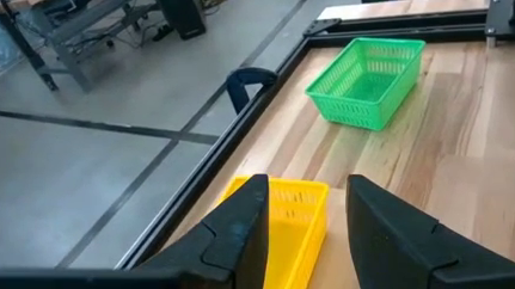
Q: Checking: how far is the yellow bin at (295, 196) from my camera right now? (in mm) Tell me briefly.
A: Roughly 400 millimeters.
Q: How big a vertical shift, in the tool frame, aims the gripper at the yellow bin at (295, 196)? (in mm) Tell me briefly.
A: Around 148 millimeters down, I think.
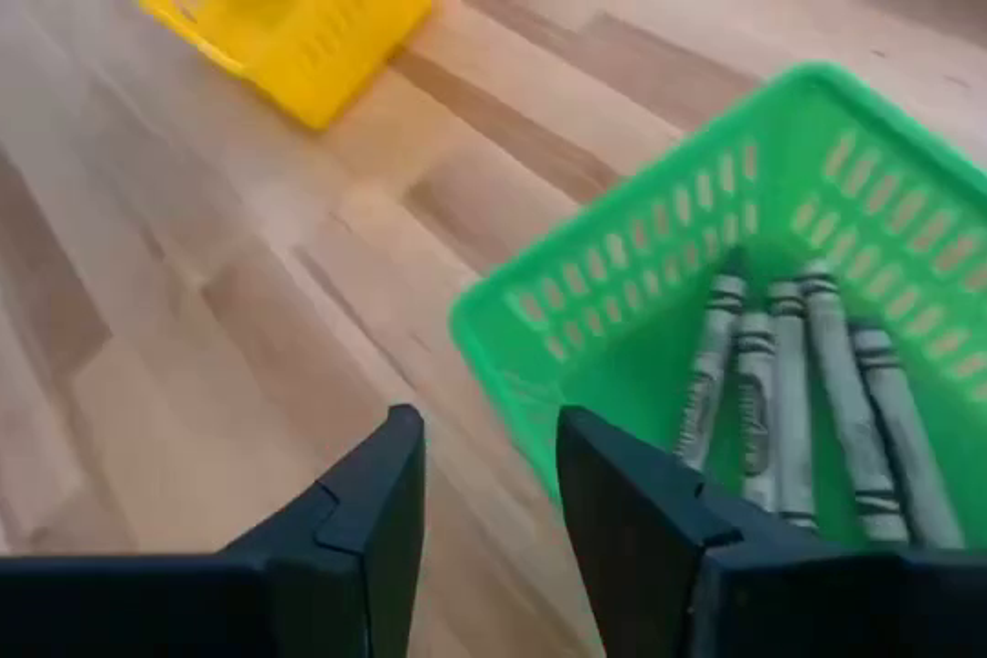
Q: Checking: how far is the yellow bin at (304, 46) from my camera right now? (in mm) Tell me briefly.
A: Roughly 226 millimeters.
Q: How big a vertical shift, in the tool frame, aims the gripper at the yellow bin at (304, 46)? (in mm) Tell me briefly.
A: Around 77 millimeters up, I think.
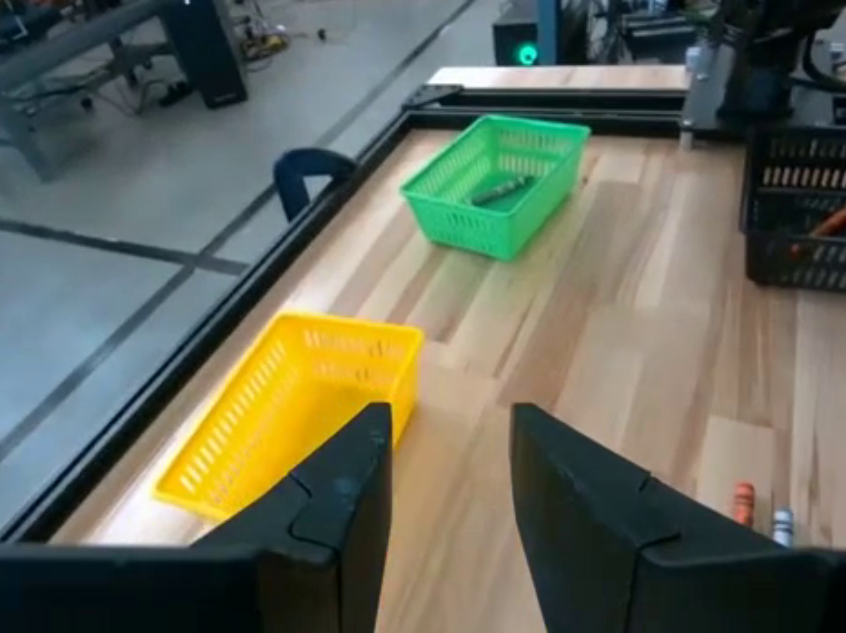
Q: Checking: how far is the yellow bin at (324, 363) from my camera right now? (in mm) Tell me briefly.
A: Roughly 420 millimeters.
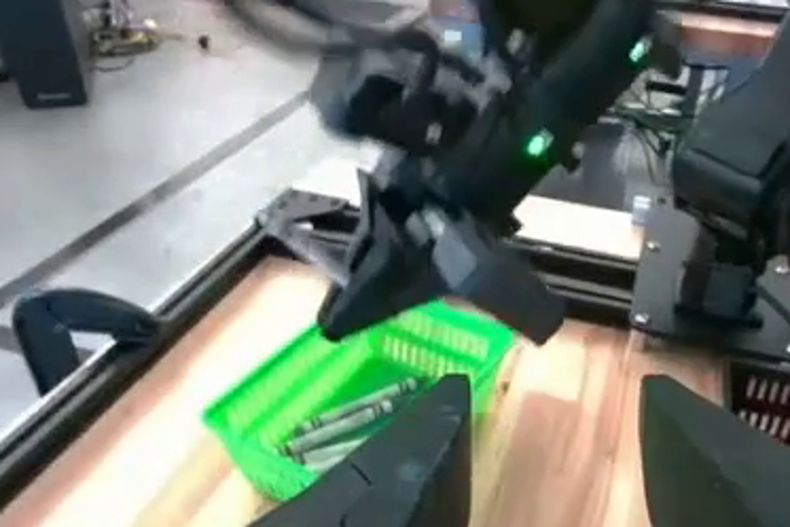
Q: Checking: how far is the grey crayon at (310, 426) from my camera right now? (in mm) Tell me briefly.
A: Roughly 409 millimeters.
